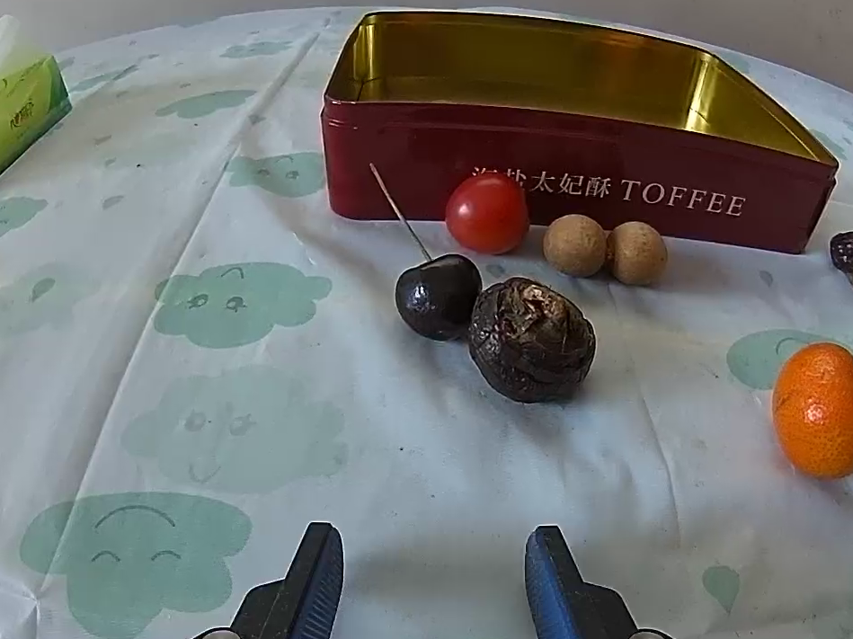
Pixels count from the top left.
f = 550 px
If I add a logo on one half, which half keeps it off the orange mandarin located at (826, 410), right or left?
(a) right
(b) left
b
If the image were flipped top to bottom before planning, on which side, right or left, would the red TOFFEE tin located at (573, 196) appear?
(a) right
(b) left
a
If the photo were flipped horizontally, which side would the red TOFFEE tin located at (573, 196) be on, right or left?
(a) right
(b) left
b
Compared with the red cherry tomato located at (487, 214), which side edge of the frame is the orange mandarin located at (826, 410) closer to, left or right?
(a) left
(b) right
b
